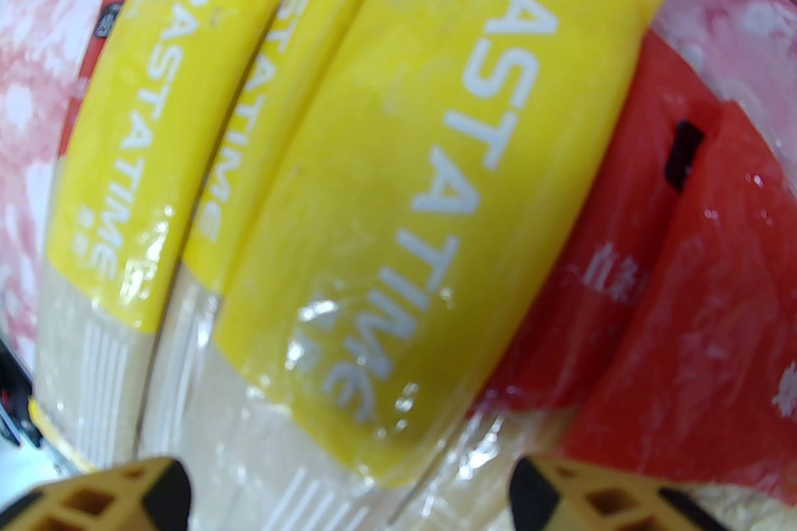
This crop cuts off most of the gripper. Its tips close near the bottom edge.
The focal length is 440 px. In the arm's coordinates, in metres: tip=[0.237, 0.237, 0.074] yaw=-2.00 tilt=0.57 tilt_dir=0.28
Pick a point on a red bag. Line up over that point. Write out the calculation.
Red bag: at (696, 397)
Where the gripper would land: (387, 457)
Error right in the picture ≈ 0.081 m
Error up in the picture ≈ 0.018 m
Picture right, in the arm's axes = (cos(yaw), sin(yaw)) = (cos(-2.00), sin(-2.00)) = (-0.416, -0.909)
Picture up, in the arm's axes = (-sin(yaw), cos(yaw)) = (0.909, -0.416)
Move = error right * picture right + error up * picture up = 0.081 * (-0.416, -0.909) + 0.018 * (0.909, -0.416) = (-0.017, -0.081) m
Target = tip + move = (0.237, 0.237) + (-0.017, -0.081) = (0.220, 0.156) m
Distance to move = sqrt((-0.017)^2 + (-0.081)^2) = 0.083 m
Lined up already (within 0.02 m)? 0.083 >= 0.02, so no
